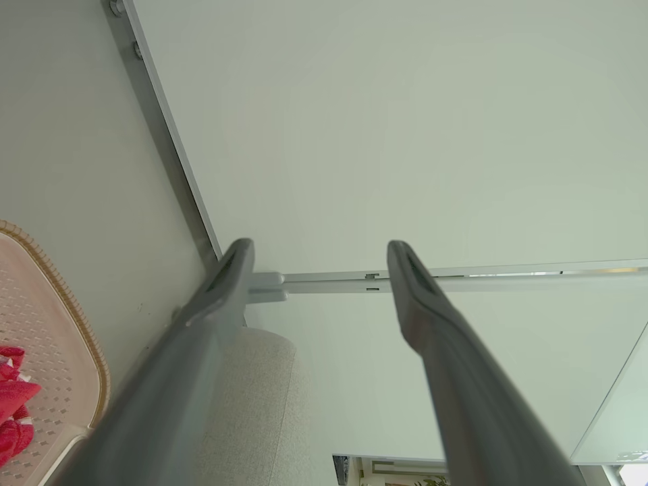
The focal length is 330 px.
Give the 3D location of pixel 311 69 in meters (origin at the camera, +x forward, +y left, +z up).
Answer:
(0.615, 0.022, 0.330)

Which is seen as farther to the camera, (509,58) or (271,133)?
(271,133)

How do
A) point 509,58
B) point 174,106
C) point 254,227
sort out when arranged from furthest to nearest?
point 254,227 → point 174,106 → point 509,58

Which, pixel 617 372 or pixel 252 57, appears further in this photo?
pixel 617 372

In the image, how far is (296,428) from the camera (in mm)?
588

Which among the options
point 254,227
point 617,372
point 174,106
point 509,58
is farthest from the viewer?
point 617,372

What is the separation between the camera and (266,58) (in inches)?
24.02

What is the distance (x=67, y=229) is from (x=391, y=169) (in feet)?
2.03

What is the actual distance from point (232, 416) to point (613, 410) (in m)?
1.30

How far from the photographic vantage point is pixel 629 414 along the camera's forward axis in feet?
3.69

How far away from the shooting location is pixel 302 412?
2.042 ft

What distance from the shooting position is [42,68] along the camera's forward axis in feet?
1.58

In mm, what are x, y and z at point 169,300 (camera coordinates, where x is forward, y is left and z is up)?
(782, 370, -139)

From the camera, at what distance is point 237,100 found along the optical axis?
2.164ft

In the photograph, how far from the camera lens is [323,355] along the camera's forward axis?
43.44 inches

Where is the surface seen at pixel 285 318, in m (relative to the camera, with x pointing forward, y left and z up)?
(1.023, 0.118, -0.233)

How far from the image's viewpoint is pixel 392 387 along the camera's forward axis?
1.16m

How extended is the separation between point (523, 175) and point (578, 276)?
1.104ft

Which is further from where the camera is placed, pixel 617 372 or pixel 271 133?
pixel 617 372

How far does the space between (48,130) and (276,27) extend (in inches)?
16.53

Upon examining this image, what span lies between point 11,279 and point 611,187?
1.03m

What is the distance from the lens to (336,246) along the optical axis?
0.85 m

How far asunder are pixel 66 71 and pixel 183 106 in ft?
0.69
